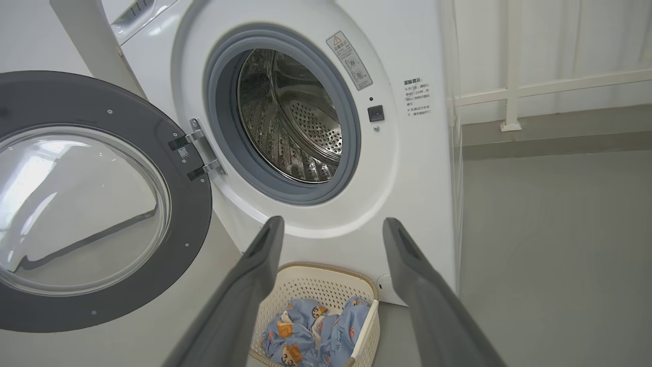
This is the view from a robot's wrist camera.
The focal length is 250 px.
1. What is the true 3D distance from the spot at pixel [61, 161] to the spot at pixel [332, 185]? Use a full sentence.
distance from the spot at pixel [61, 161] to the spot at pixel [332, 185] is roughly 45.7 cm
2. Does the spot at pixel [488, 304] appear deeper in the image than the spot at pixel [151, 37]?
yes
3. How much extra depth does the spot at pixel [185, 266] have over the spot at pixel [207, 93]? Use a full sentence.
The extra depth of the spot at pixel [185, 266] over the spot at pixel [207, 93] is 7.8 cm.
